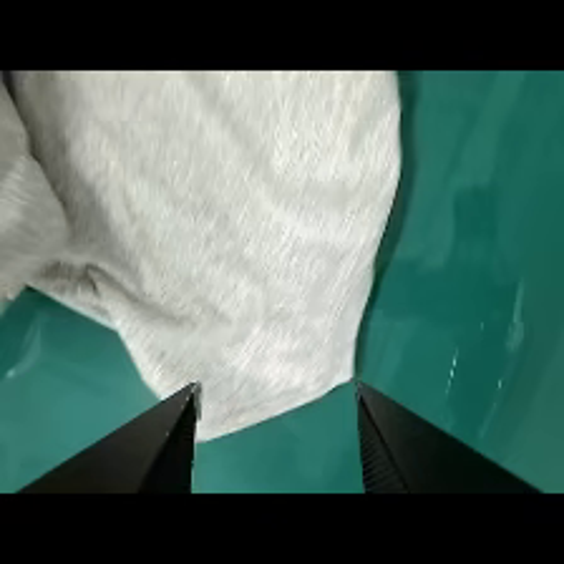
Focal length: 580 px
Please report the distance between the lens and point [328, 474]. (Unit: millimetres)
365
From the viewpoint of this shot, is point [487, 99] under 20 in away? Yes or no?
yes
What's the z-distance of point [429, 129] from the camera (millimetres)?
282
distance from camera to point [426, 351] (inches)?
12.7
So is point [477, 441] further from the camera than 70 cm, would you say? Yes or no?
no
